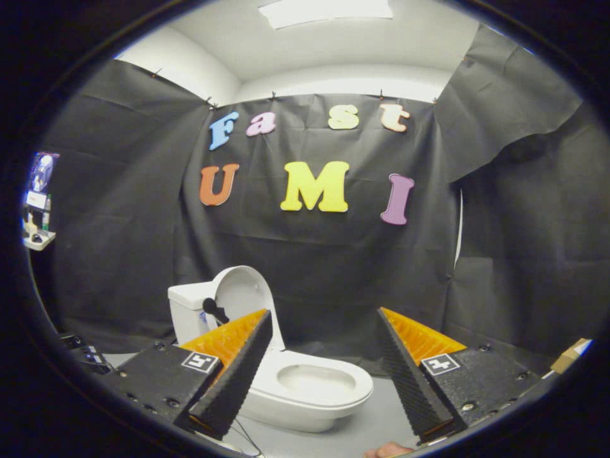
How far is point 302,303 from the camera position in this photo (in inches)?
45.98

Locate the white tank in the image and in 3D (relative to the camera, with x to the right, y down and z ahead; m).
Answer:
(187, 312), at (-0.334, 0.256, 0.449)

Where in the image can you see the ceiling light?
(326, 11)

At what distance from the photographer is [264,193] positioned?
128.9 cm

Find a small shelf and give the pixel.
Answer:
(37,238)

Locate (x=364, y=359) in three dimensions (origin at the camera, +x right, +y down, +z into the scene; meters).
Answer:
(0.353, 0.969, 1.023)

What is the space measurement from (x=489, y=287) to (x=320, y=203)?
99.7 centimetres

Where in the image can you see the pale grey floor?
[377, 423]

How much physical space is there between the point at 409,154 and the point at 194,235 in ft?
5.169

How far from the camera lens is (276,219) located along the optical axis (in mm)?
1242

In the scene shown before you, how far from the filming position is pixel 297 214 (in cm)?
119.8

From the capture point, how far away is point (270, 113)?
53.85 inches

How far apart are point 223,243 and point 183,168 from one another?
2.685 ft

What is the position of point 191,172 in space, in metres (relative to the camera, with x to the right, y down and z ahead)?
(-0.947, -0.524, 1.435)

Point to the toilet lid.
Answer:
(244, 296)

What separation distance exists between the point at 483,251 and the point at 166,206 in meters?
1.973

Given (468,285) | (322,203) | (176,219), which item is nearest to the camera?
(468,285)

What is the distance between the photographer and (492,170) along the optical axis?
0.560 metres

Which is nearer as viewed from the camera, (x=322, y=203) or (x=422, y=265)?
(x=422, y=265)

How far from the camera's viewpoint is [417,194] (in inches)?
39.16

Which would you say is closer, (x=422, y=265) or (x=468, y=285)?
(x=468, y=285)

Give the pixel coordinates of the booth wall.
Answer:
(323,267)

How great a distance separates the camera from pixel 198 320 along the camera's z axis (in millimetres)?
438
